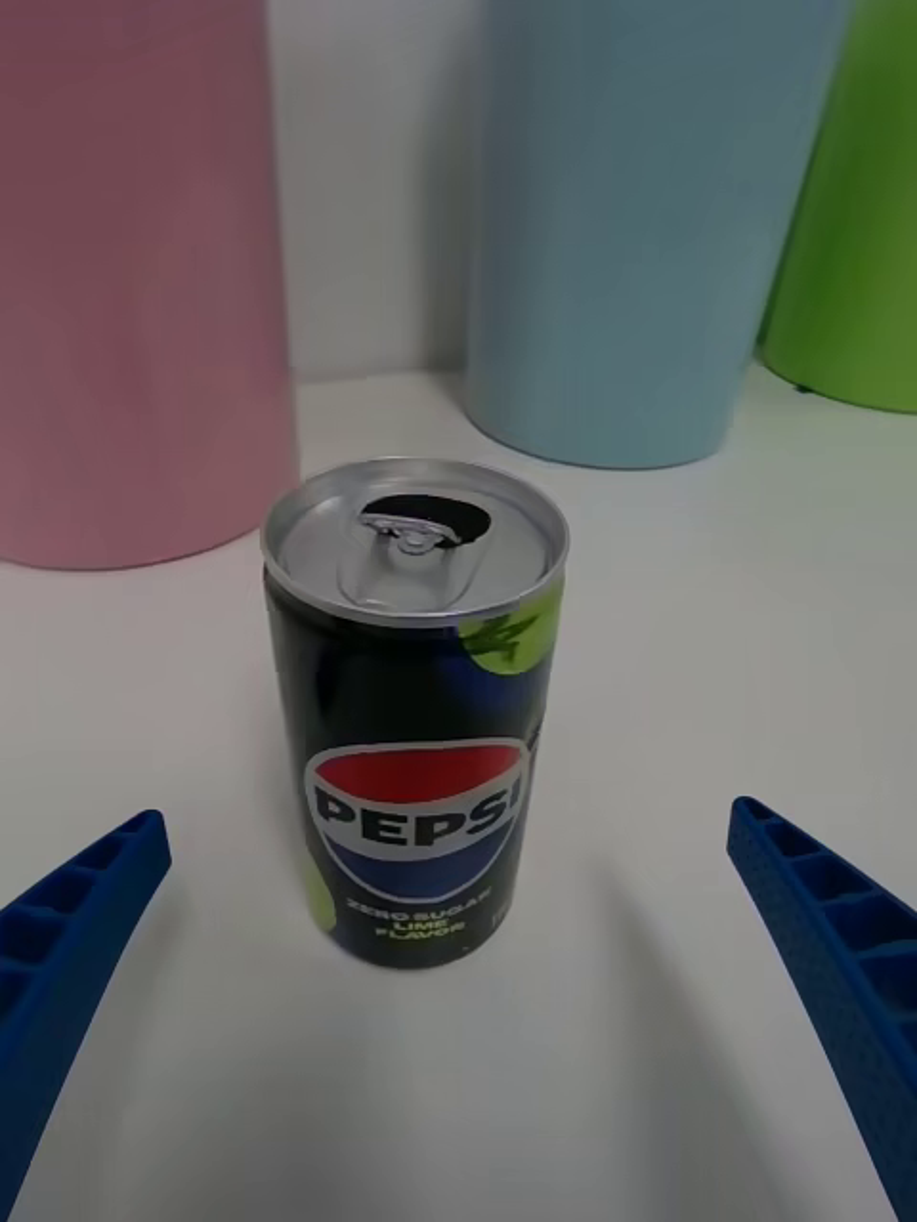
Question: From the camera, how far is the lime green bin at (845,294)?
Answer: 43.9 cm

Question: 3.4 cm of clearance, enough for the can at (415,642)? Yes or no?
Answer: no

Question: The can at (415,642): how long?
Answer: 10.8 cm

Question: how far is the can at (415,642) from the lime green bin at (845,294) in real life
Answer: 44.8 cm

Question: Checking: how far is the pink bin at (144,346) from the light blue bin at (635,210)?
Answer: 20.0 cm

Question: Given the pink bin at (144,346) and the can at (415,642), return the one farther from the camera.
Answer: the pink bin

